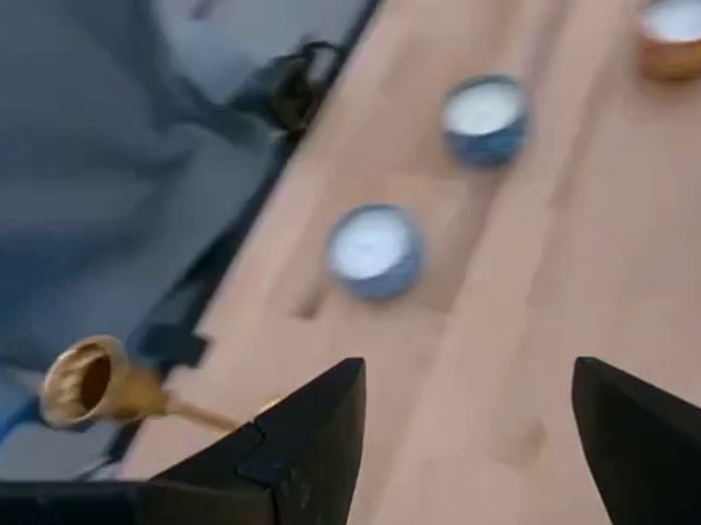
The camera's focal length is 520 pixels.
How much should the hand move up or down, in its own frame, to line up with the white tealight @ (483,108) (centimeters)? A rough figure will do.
Move 5 cm up.

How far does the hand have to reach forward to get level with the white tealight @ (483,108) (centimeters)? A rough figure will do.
About 30 cm, forward only.

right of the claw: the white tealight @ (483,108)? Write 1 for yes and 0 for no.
1

